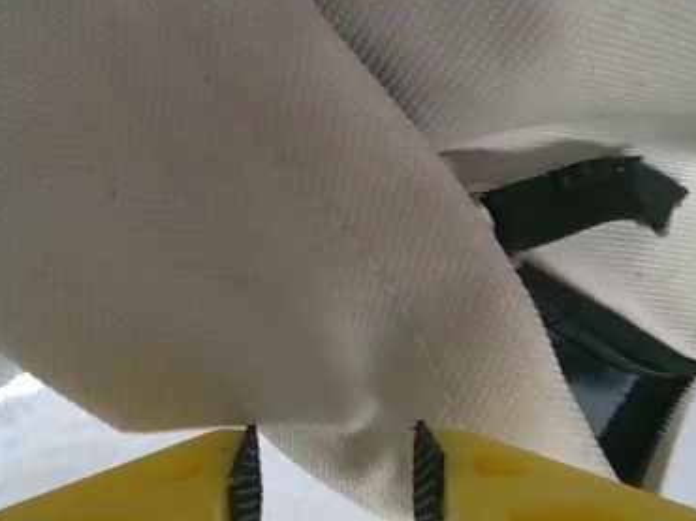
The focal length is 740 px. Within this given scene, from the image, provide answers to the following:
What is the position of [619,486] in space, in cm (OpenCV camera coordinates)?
(2.7, 2.2, 7.6)

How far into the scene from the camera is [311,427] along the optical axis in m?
0.102

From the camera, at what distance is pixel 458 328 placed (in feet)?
0.315

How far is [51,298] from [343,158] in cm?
3.8

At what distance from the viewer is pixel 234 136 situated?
8.8 centimetres

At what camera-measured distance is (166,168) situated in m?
0.088

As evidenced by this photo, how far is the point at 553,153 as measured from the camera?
113 millimetres

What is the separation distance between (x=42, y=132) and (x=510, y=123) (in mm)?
59

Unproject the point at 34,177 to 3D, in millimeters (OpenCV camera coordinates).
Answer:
(-36, -9, 83)

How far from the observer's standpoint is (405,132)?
8.8cm

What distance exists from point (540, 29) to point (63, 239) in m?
0.061

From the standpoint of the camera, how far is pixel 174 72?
0.276 feet

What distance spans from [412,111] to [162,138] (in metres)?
0.032

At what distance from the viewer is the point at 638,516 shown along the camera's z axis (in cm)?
7.1

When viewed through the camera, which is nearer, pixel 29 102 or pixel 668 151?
pixel 29 102

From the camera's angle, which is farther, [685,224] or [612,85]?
[685,224]

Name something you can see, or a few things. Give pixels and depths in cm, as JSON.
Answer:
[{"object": "bag", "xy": [98, 117], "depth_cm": 8.4}]
